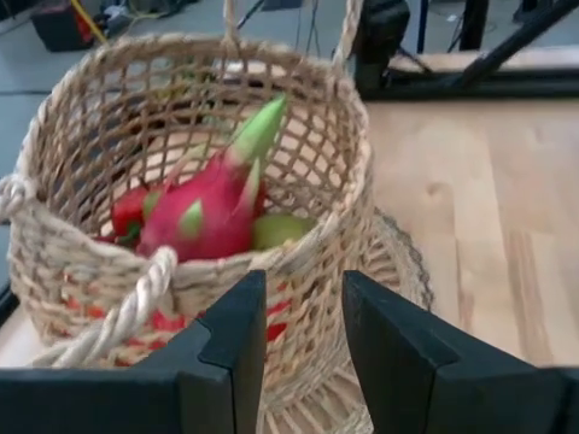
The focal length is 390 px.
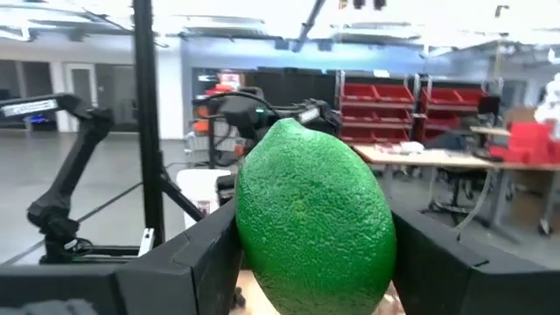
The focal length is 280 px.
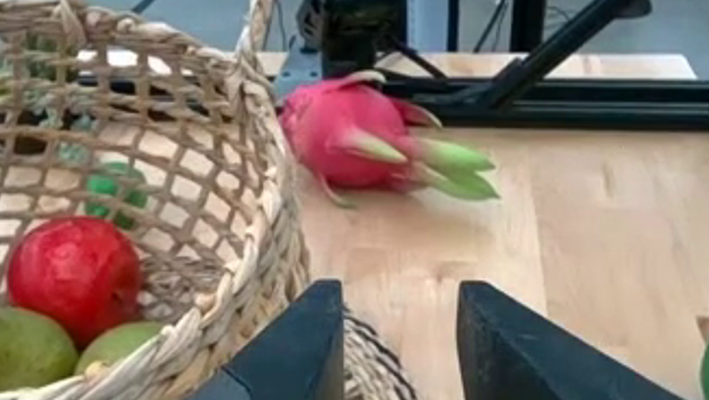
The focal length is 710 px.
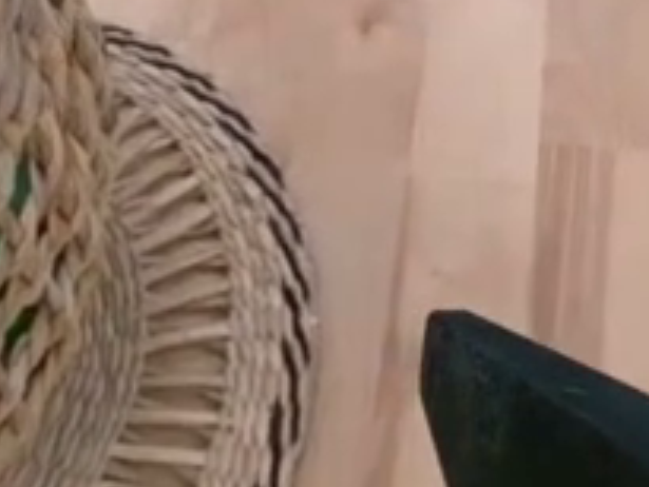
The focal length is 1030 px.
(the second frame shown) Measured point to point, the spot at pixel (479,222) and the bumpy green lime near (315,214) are 137.3 inches apart.
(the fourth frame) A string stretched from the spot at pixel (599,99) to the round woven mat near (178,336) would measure 7.5 inches.
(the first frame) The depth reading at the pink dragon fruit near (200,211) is 11.3 inches.
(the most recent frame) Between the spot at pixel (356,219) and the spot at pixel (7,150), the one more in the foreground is the spot at pixel (7,150).
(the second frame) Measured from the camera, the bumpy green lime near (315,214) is 3.0 inches away.
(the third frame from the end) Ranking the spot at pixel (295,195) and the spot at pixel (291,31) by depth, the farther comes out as the spot at pixel (291,31).
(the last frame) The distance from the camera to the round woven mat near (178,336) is 14.8 inches.
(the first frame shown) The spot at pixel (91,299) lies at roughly 8.7 inches from the camera.
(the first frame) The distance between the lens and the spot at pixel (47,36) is 146.6 inches.
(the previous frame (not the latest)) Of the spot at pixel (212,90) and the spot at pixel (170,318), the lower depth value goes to the spot at pixel (212,90).
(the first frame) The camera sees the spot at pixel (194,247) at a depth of 11.6 inches.
